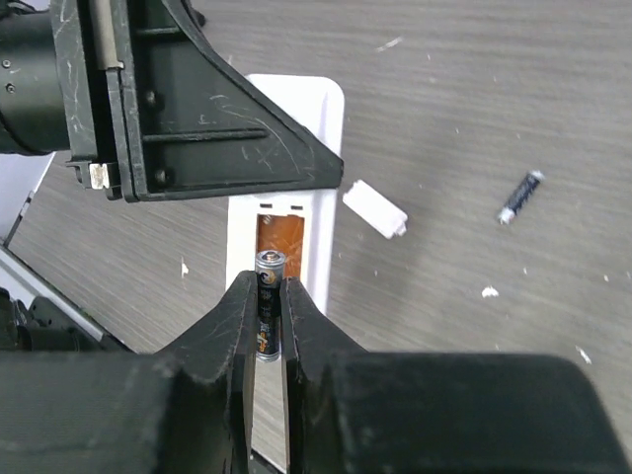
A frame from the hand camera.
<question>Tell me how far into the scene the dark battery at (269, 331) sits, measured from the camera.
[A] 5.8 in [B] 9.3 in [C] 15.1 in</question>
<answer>[A]</answer>
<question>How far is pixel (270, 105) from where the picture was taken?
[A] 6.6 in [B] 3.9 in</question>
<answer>[A]</answer>
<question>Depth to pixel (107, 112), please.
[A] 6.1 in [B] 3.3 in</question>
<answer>[A]</answer>
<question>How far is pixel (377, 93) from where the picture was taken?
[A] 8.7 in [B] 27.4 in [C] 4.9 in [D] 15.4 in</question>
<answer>[D]</answer>
